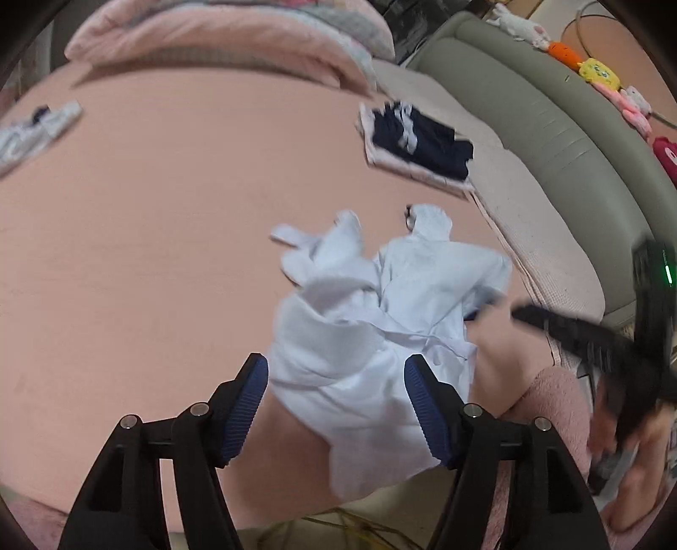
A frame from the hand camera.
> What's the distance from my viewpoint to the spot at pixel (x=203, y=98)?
Approx. 33.8 cm
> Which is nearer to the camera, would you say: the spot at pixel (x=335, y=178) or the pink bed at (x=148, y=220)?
The pink bed at (x=148, y=220)
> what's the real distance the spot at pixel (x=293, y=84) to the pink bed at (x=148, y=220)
Approx. 49.6 cm
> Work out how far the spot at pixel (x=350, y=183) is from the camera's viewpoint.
Approx. 33.9 cm
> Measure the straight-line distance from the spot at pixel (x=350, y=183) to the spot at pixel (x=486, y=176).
Approx. 39.9 cm
